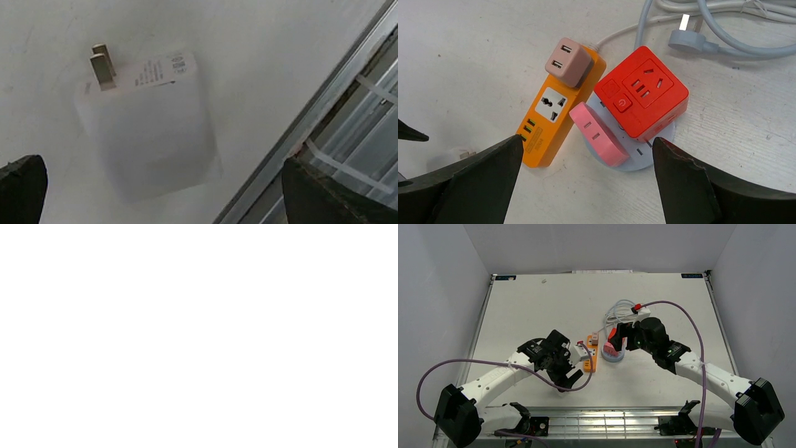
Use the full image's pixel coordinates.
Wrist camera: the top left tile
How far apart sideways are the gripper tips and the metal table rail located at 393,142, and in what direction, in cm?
12.7 centimeters to the right
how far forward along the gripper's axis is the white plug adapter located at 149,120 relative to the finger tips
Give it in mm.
34 millimeters
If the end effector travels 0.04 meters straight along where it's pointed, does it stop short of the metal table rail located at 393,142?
Yes
